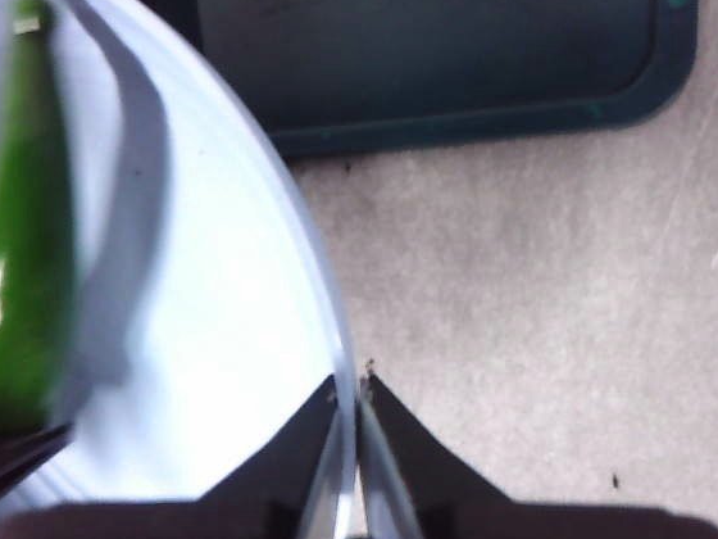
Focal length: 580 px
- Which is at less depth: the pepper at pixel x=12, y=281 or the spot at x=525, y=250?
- The pepper at pixel x=12, y=281
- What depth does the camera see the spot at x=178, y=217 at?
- 15.2 cm
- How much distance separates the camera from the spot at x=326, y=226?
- 26.4 cm
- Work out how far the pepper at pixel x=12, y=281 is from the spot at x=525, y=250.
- 17.5 cm
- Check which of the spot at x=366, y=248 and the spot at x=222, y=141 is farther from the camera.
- The spot at x=366, y=248
